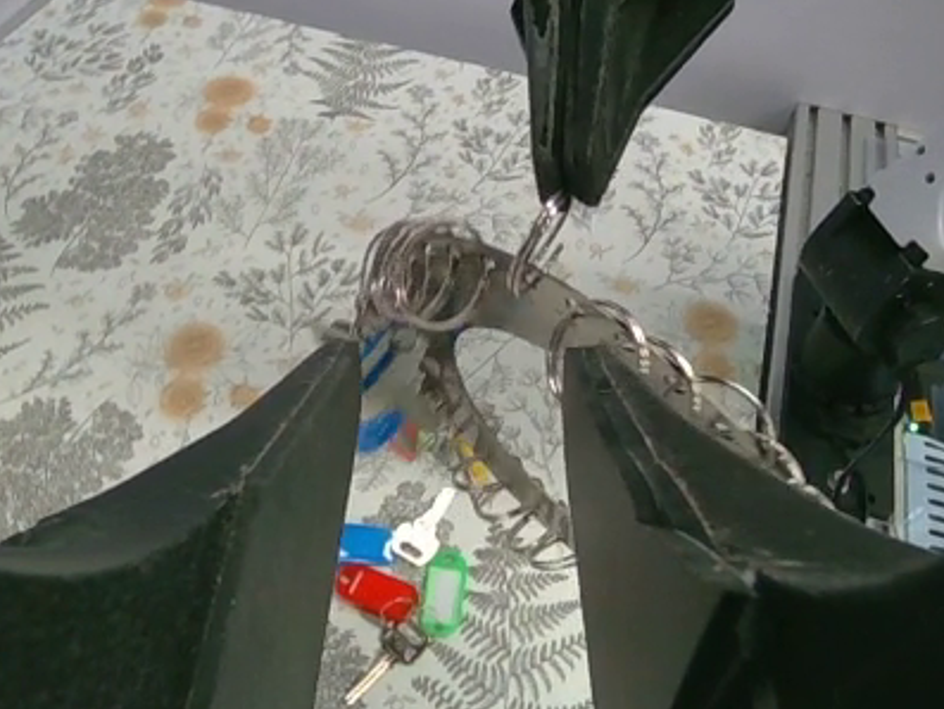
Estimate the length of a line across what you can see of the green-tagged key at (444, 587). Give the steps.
Actual size ≈ 4.8 cm
Opposite edges: (440, 637), (448, 549)
Apparent size = √((448 − 440)² + (637 − 549)²) = 88 px
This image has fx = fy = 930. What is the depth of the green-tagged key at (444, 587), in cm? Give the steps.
Distance = focal length × actual size ÷ apparent size = 930 × 4.8 ÷ 88 = 50.7 cm
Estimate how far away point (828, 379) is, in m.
0.59
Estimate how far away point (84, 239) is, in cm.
67.5
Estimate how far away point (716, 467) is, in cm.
9.2
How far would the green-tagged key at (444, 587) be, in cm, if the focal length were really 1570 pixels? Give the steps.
Distance = focal length × actual size ÷ apparent size = 1570 × 4.8 ÷ 88 = 85.6 cm
